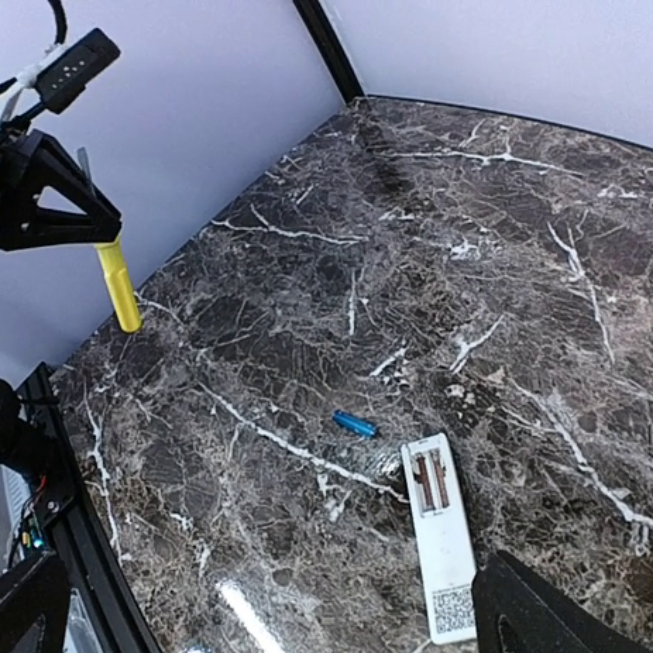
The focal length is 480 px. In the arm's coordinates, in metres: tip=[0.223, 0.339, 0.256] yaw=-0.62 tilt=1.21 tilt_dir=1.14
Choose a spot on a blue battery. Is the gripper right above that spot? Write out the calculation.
Blue battery: pixel (349, 422)
Going straight down, the gripper lands at: (440, 641)
Offset right in the image ≈ -0.050 m
Offset up in the image ≈ 0.184 m
Image right, in the arm's axes = (cos(yaw), sin(yaw)) = (cos(-0.62), sin(-0.62)) = (0.814, -0.581)
Image up, in the arm's axes = (-sin(yaw), cos(yaw)) = (0.581, 0.814)
Move = offset right × image right + offset up × image up = -0.050 × (0.814, -0.581) + 0.184 × (0.581, 0.814) = (0.066, 0.179) m
Goal = tip + move = (0.223, 0.339) + (0.066, 0.179) = (0.289, 0.518) m
Distance to move = √(0.066² + 0.179²) = 0.191 m
Lined up (within 0.02 m)? 0.191 ≥ 0.02, so no
